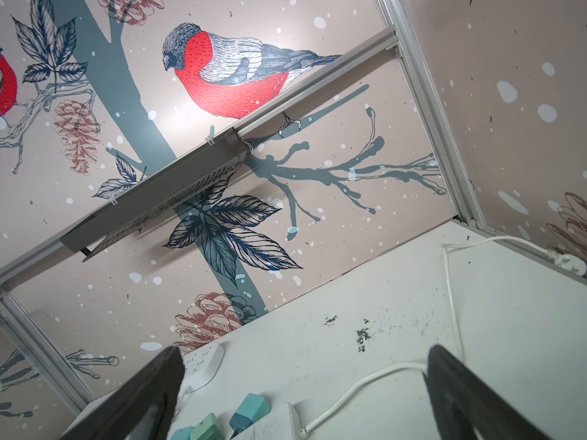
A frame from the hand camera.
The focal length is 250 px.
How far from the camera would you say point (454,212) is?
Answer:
60.7 centimeters.
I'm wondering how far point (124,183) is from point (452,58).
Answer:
77.3 centimeters.
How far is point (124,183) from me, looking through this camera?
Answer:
66.2 centimeters.
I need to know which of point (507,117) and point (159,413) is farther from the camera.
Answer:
Point (507,117).
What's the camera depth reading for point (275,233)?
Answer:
66.4 centimeters.
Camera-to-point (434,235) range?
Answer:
55.3 centimeters.
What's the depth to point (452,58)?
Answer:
40.4 centimeters.
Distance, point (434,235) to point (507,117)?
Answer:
27.0 centimeters.
